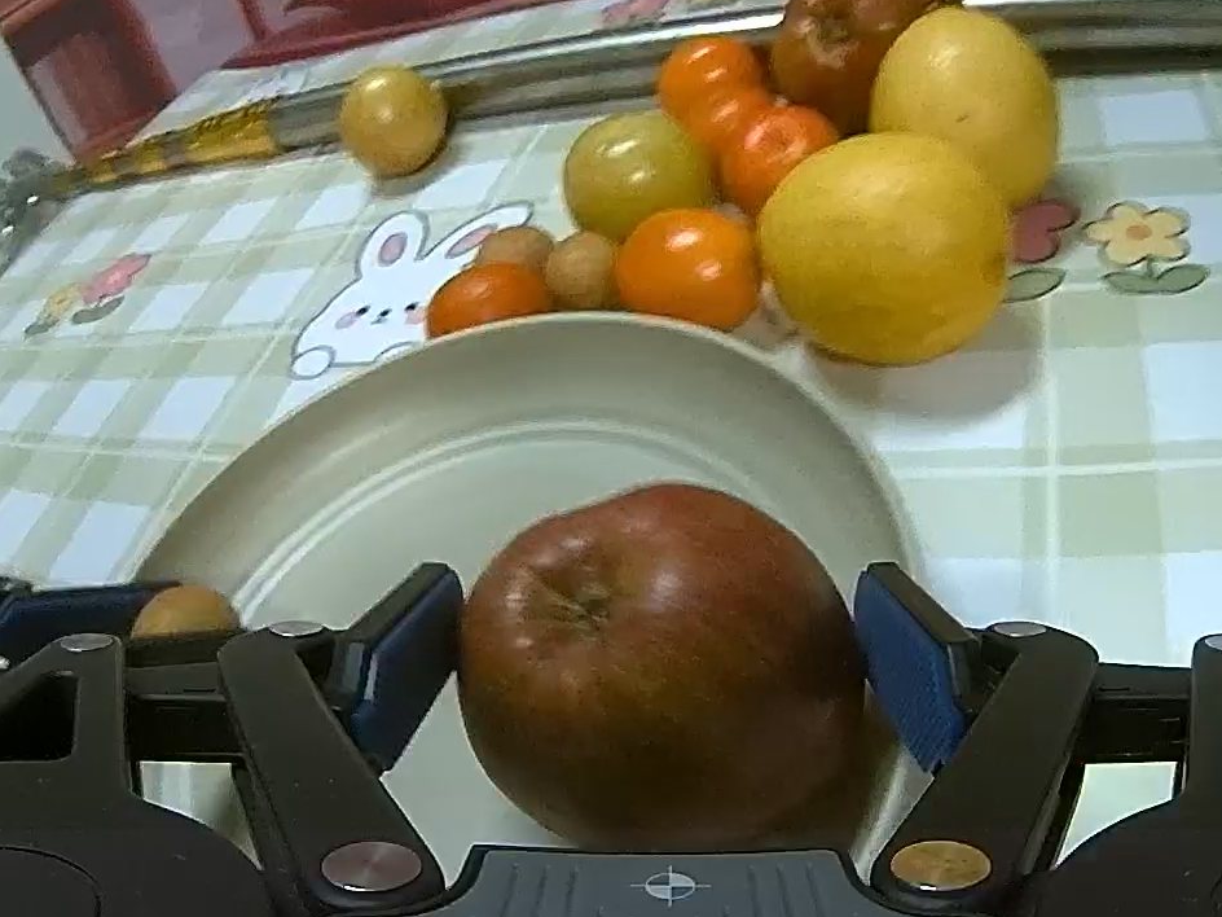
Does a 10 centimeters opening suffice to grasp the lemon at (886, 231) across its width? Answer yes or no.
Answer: yes
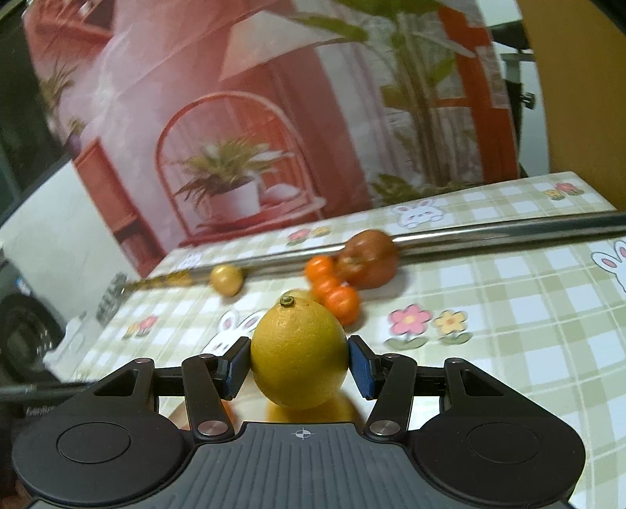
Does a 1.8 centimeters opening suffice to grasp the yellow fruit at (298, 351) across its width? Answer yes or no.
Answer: no
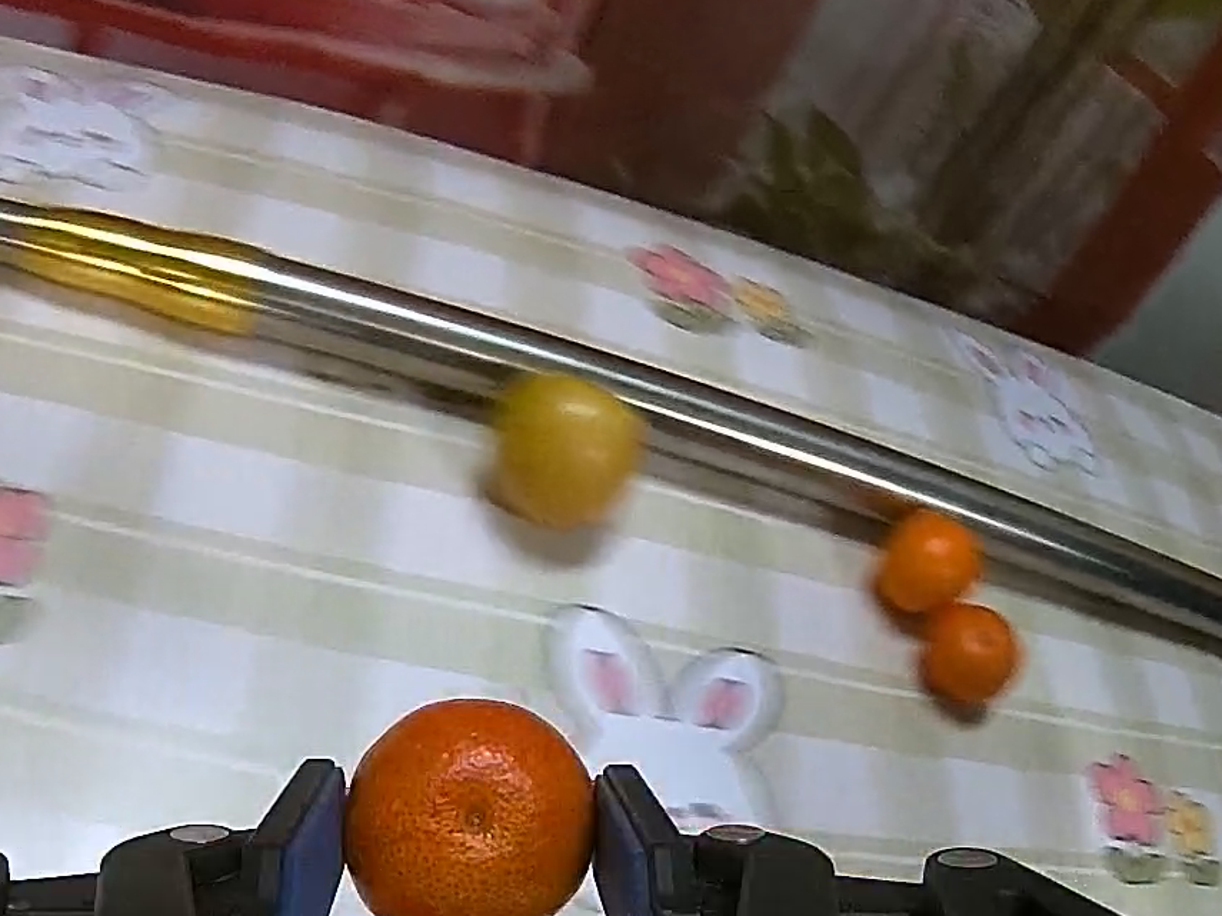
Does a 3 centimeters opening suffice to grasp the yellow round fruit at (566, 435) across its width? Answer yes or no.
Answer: no
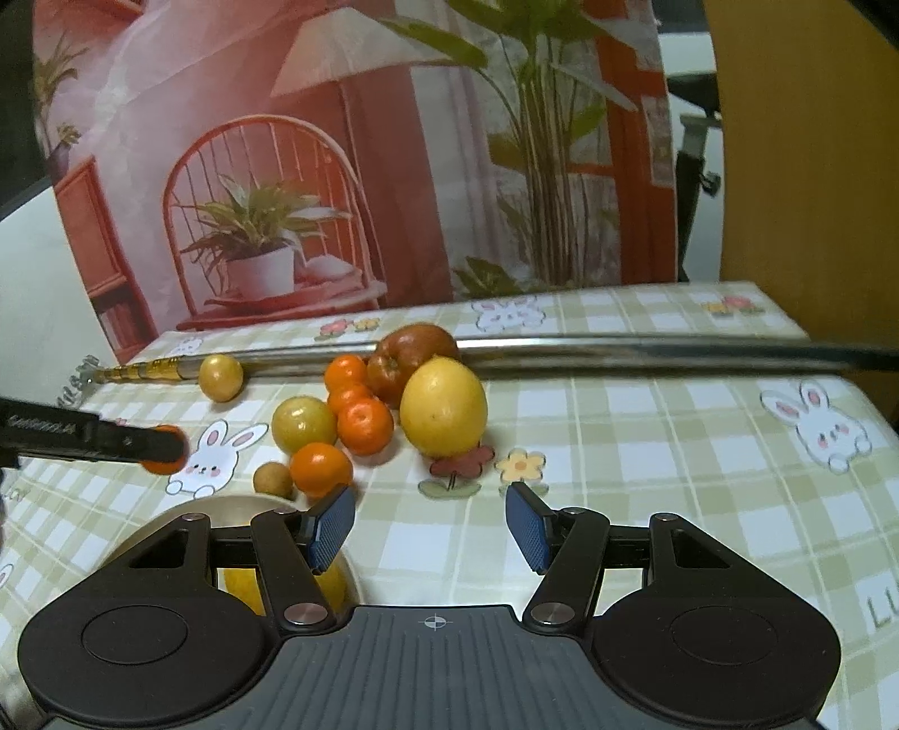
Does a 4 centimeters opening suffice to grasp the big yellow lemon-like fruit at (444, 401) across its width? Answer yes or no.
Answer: no
